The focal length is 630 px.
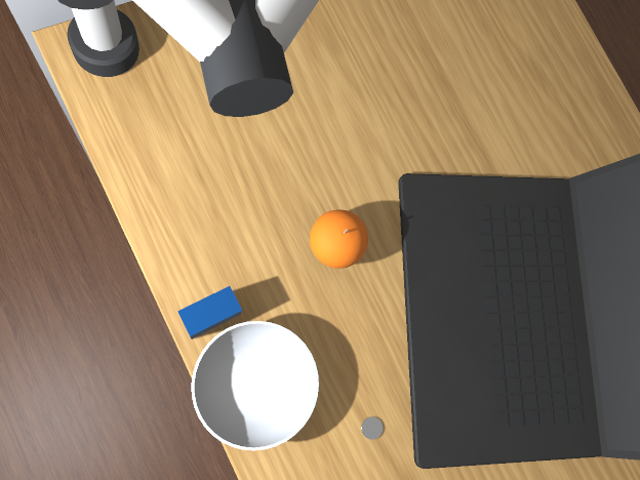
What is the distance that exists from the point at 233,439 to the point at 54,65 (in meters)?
0.465

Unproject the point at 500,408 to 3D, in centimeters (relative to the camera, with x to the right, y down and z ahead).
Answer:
(20.7, 19.4, 71.9)

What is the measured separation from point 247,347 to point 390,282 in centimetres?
18.2

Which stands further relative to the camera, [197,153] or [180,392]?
[180,392]

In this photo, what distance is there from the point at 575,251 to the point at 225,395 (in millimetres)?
460

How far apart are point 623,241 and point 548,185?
11.8 cm

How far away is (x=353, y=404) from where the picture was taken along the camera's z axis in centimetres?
70.5

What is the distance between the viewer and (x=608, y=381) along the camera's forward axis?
727mm

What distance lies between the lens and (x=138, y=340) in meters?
1.475

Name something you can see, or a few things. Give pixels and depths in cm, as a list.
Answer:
- block (210, 312): 65.9 cm
- laptop (597, 315): 74.9 cm
- coin (371, 428): 70.1 cm
- bowl (254, 386): 68.9 cm

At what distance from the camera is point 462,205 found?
2.524 ft

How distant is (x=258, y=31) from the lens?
0.404m

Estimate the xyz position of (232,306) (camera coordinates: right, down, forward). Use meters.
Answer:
(-0.091, 0.069, 0.664)

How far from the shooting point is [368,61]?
31.74 inches

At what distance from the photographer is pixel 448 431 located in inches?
27.72

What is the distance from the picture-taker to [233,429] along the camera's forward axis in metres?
0.664
